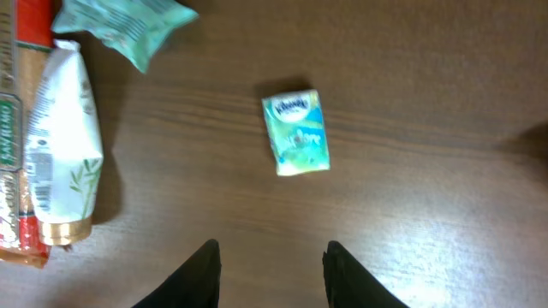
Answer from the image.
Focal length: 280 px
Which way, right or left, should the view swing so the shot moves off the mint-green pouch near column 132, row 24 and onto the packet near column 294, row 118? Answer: Right.
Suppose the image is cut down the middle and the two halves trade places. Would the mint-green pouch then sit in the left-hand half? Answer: No.
